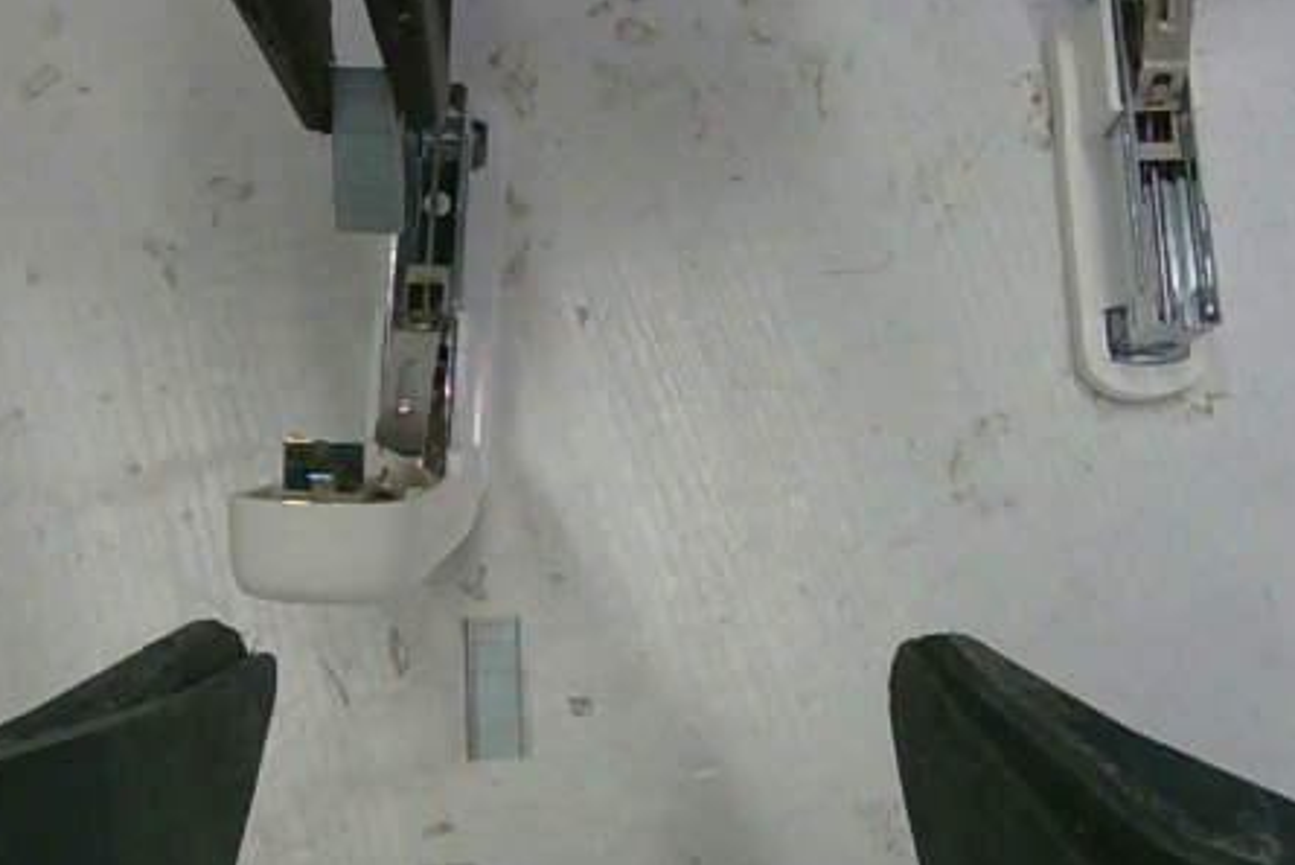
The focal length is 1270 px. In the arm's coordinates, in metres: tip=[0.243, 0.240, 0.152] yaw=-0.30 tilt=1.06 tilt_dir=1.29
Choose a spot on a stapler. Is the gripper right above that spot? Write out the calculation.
Stapler: at (1118, 126)
Where the gripper would land: (600, 700)
Error right in the image: about 0.120 m
Error up in the image: about 0.130 m
Image right, in the arm's axes = (cos(yaw), sin(yaw)) = (cos(-0.30), sin(-0.30)) = (0.955, -0.296)
Image up, in the arm's axes = (-sin(yaw), cos(yaw)) = (0.296, 0.955)
Move = error right * image right + error up * image up = 0.120 * (0.955, -0.296) + 0.130 * (0.296, 0.955) = (0.153, 0.089) m
Target = tip + move = (0.243, 0.240) + (0.153, 0.089) = (0.396, 0.329) m
Distance to move = sqrt(0.153^2 + 0.089^2) = 0.177 m
Lined up (within 0.02 m)? 0.177 >= 0.02, so no
